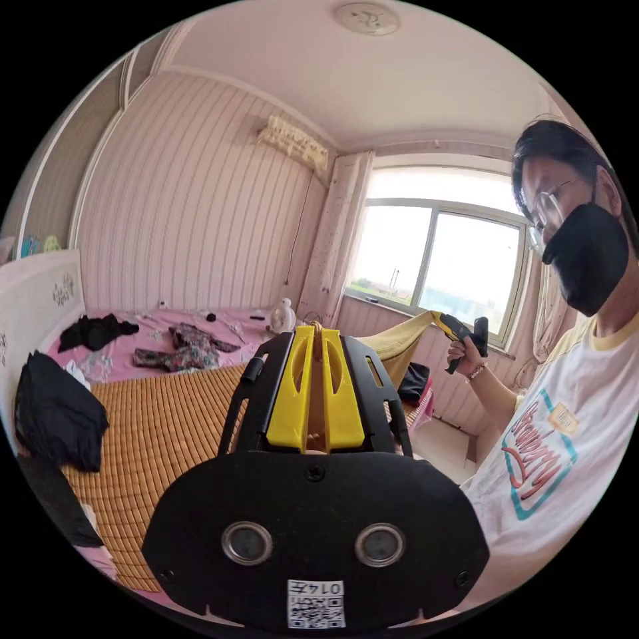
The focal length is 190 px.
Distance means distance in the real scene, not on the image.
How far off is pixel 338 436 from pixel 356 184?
103.99 inches

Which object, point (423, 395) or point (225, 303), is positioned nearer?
point (423, 395)

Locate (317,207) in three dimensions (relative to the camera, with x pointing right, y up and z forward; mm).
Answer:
(-68, 1645, 2280)

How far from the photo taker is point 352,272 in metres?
2.330

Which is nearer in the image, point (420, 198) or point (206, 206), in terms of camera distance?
point (206, 206)

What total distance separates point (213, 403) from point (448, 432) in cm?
221.5

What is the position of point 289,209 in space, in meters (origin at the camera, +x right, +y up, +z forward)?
(-0.402, 1.434, 2.009)

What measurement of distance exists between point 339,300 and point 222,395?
1.807 meters

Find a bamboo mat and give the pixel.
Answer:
[153,426]

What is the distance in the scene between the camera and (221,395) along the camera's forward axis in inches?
31.53

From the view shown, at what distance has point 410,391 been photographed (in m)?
0.960

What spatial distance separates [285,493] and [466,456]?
2.222 m

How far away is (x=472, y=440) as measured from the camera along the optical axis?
4.602 feet

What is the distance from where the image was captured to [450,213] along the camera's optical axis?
62.49 inches

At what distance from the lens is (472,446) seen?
4.412 feet

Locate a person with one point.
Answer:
(566, 426)

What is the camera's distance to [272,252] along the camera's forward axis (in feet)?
6.902

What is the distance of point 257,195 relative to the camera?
166.2 cm

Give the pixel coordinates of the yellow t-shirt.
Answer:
[398,341]

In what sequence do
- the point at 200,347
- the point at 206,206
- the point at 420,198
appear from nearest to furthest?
the point at 200,347 < the point at 206,206 < the point at 420,198
